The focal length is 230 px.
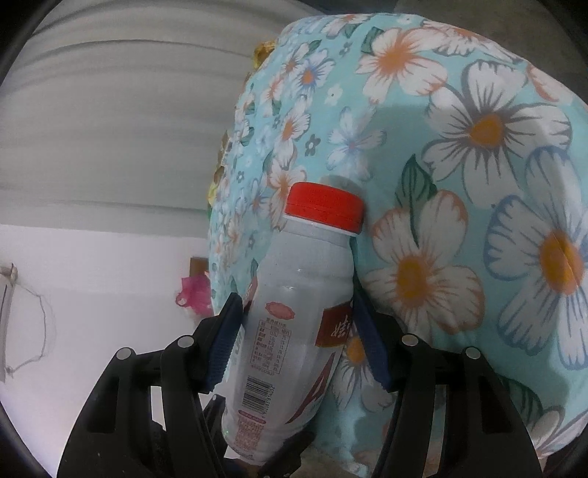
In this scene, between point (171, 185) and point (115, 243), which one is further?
point (171, 185)

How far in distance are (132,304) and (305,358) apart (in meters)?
1.139

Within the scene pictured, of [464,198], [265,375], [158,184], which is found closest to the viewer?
[464,198]

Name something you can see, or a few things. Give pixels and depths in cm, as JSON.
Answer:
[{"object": "red screw cap", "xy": [325, 206], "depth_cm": 9.5}]

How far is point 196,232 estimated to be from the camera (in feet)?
3.383

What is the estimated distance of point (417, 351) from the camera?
0.064 m

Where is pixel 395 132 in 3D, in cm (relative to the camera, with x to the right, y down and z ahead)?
(4.5, -5.2, 9.2)

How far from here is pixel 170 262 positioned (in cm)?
94.4

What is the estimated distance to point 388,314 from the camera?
9.6 centimetres

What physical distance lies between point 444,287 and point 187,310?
1.137m

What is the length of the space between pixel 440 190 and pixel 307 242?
2.32 inches

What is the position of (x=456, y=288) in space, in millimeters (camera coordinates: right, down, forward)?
(58, 17, 69)

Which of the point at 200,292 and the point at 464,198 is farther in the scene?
the point at 200,292

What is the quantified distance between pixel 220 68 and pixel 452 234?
1081 millimetres

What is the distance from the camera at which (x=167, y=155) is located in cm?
94.1

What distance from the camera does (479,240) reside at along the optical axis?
6.2 centimetres

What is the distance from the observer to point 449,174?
0.232 feet

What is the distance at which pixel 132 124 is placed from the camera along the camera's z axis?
0.745m
